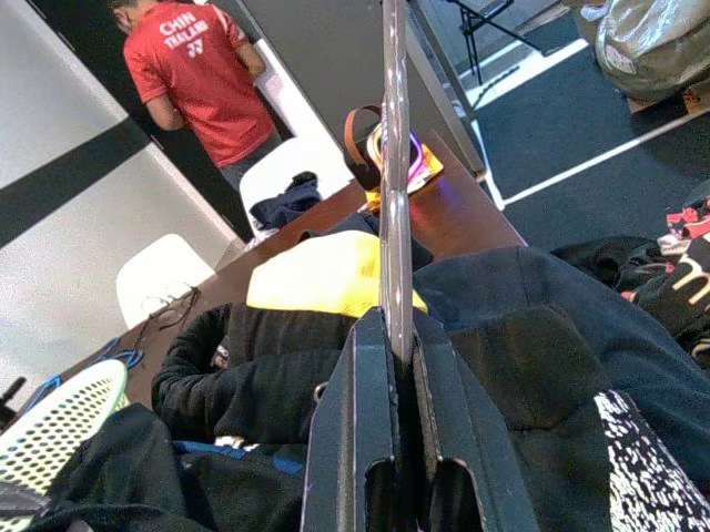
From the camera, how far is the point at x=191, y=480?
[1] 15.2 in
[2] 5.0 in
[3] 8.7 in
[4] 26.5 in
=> 3
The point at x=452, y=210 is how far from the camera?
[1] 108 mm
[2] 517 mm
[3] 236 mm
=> 2
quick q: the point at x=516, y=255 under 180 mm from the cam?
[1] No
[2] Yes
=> 1
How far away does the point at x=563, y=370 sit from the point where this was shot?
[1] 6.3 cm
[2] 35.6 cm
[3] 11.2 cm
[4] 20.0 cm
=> 4
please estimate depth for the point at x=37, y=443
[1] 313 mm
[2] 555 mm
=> 2
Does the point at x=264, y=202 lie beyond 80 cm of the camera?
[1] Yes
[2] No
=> 1
